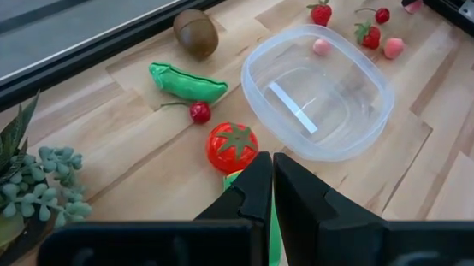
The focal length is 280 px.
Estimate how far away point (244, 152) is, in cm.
26.6
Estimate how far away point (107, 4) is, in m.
1.481
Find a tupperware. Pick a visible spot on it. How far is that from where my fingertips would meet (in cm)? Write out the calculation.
Where the fingertips would meet: at (272, 164), depth: about 11.0 cm
Tupperware: at (317, 91), depth: about 37.8 cm
Forward = object depth - fingertip depth = 37.8 - 11.0 = 26.8 cm
Right of the fingertips: about 8.6 cm
Down from the fingertips: about -5.3 cm
Distance = sqrt(forward^2 + right^2 + down^2) = sqrt(26.8^2 + 8.6^2 + (-5.3)^2) = 28.6 cm
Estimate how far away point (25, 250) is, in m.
0.220
